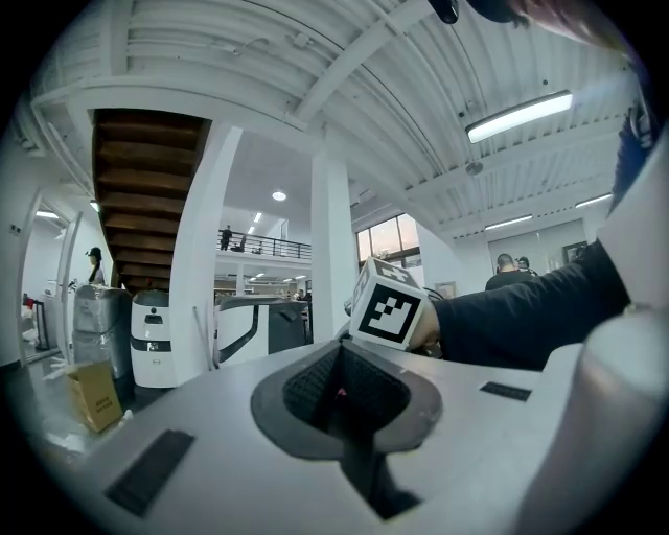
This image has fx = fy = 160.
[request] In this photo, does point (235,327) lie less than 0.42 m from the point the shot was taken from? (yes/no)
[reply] no
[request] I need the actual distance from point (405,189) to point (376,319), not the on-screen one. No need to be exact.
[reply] approx 2.7 m
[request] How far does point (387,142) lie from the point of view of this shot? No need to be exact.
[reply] Somewhere near 1.5 m.
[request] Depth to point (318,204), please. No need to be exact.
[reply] About 1.2 m.
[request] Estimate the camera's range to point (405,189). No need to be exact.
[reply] About 2.3 m.
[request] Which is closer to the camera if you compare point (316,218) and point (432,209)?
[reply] The nearer one is point (316,218).
